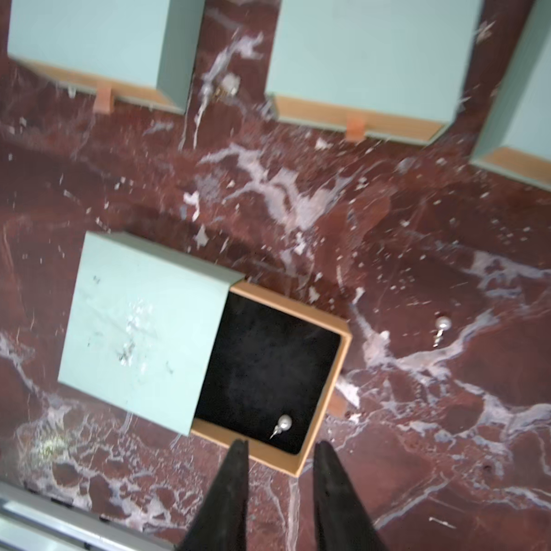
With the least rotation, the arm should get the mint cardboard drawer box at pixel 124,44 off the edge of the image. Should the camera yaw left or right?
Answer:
Right.
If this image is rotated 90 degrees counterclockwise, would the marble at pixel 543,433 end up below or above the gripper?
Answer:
Above.
